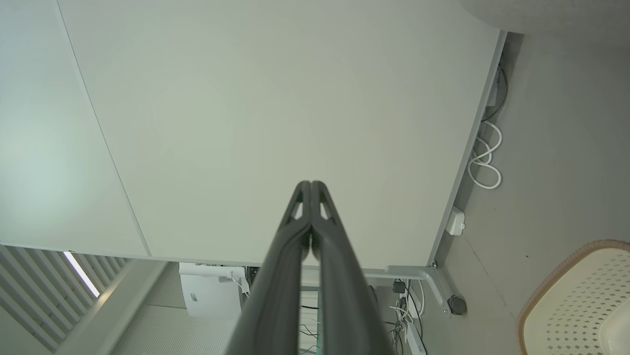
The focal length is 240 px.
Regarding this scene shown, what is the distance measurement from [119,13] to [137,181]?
1.709ft

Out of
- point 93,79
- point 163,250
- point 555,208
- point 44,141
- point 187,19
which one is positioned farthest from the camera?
point 163,250

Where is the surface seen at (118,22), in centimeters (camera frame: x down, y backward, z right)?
(-40.1, -60.3, -50.3)

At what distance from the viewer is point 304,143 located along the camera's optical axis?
75.4 cm

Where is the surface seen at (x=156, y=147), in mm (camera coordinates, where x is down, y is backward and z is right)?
(-95, -777, -506)

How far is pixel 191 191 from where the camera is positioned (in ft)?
2.816

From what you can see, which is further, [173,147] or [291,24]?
[173,147]

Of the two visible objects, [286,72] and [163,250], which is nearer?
[286,72]

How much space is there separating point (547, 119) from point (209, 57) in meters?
0.858

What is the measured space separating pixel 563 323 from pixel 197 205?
1.012 metres

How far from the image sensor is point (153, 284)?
246.0 cm

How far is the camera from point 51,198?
89.9cm

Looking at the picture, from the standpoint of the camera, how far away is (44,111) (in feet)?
2.384

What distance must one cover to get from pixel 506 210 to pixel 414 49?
514 mm

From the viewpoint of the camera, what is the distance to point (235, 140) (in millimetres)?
757

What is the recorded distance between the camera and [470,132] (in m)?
0.716

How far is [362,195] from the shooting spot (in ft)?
2.760

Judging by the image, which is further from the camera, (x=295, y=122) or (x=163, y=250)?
(x=163, y=250)

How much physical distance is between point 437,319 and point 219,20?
1370mm

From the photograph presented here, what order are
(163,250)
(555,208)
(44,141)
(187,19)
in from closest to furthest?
(555,208)
(187,19)
(44,141)
(163,250)

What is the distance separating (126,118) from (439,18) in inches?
36.37

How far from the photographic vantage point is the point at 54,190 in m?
0.879

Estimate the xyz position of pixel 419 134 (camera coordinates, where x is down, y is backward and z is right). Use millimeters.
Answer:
(-126, -727, 324)
